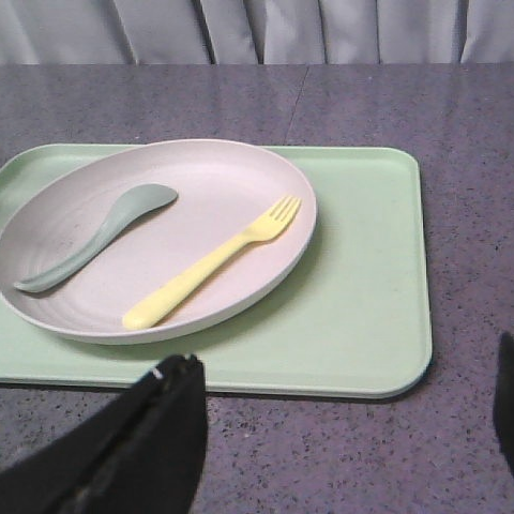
Is the tray @ (361, 311) further left than the gripper is? Write 1 for yes and 0 for no.
Answer:
0
What advance is still needed to bring the fingertips level with the tray @ (361, 311)? Use cm.
Answer:
21.4
How much further along its pointing direction must the tool tip go to reach the level of the plate @ (159, 241)? Use cm.
Answer:
28.5
